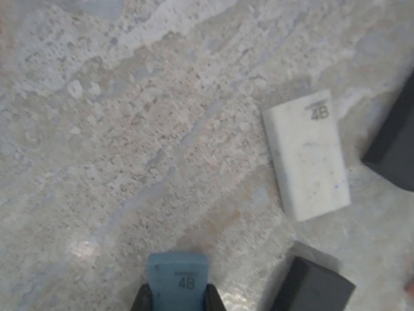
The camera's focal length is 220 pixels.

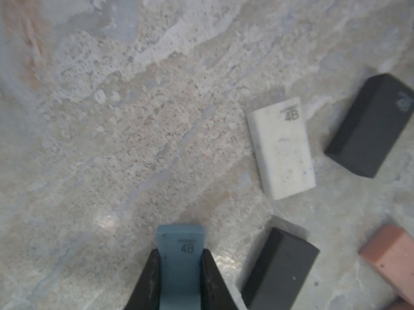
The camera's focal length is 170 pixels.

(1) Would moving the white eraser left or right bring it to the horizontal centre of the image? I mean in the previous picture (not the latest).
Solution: Left
